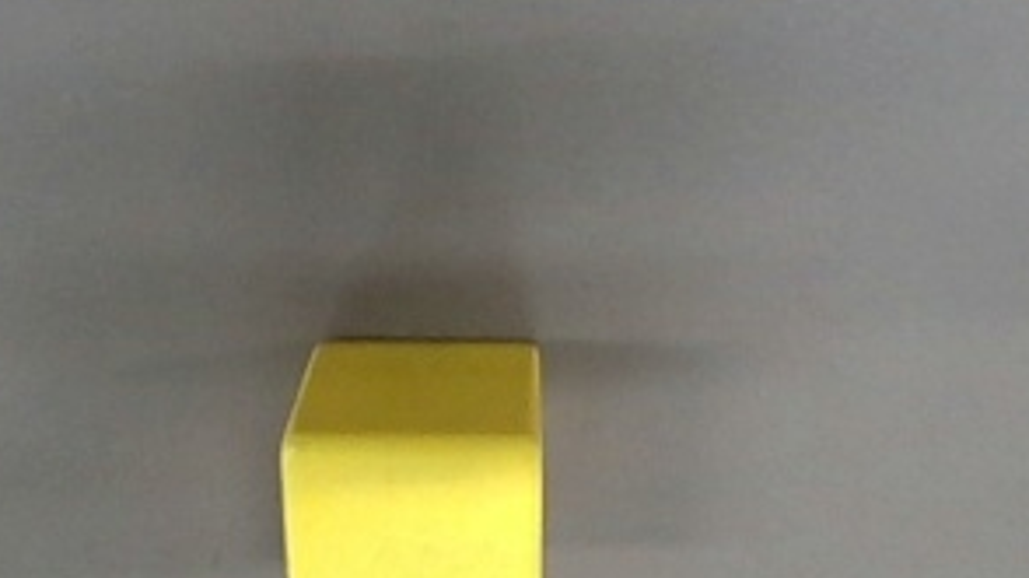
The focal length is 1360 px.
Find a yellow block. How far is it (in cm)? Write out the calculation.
Location: (418, 436)
Endpoints: (285, 502), (540, 502)
Size in the image = 540 - 285 = 255 px
True size ~ 4.9 cm
Depth = focal length * true size / size in the image = 1360 * 4.9 / 255 = 26.1 cm
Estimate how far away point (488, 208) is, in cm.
29.2
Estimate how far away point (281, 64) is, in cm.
28.6
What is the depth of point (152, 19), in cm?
28.4
